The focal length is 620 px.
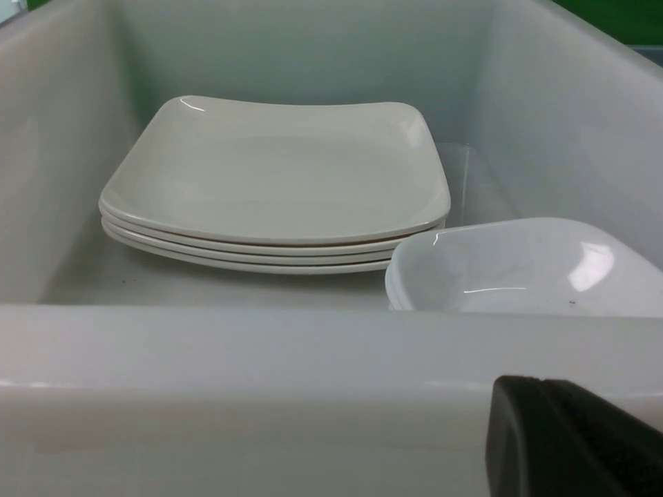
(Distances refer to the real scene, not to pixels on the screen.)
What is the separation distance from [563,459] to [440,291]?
0.734 ft

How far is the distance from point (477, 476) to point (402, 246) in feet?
0.558

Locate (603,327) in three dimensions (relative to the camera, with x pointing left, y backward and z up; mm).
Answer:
(-67, -156, -19)

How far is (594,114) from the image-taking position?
39.0 centimetres

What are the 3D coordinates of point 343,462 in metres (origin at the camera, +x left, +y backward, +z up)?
(-0.003, -0.148, -0.051)

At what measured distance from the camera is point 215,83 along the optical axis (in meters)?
0.601

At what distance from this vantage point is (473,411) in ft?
0.457

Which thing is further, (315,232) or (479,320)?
(315,232)

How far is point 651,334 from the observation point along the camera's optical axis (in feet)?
0.507

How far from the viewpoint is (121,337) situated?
0.149m

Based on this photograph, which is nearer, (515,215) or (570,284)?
(570,284)

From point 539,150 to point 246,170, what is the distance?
219 mm

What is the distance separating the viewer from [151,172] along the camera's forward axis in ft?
1.502

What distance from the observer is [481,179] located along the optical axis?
554 millimetres

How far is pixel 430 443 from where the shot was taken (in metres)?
0.144

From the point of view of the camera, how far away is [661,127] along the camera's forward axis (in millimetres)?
327

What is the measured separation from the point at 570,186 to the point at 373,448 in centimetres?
31.6

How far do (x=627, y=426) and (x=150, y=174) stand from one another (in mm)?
407

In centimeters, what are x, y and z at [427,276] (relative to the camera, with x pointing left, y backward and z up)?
(-4.8, -31.1, -1.4)

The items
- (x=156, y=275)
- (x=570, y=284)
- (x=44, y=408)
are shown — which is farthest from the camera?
(x=156, y=275)

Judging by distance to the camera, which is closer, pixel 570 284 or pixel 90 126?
pixel 570 284

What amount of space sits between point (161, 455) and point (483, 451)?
76 mm

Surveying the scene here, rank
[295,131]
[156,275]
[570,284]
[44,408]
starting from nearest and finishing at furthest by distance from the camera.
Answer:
[44,408]
[570,284]
[156,275]
[295,131]
